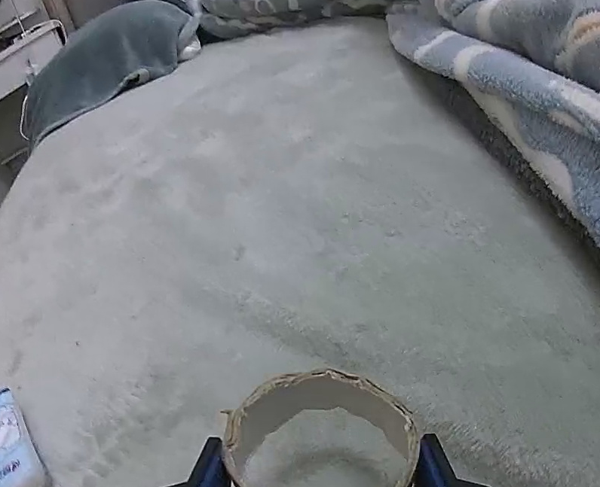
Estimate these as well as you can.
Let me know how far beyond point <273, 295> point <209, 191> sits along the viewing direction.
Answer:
About 4.4 inches.
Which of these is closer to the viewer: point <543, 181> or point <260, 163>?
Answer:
Point <543, 181>.
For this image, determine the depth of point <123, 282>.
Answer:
About 10.4 inches.
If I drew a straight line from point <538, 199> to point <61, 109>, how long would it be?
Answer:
About 34.6 inches.
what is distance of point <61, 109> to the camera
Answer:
About 32.0 inches.
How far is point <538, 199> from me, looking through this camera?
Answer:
About 8.5 inches.
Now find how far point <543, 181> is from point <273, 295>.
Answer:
About 5.9 inches.
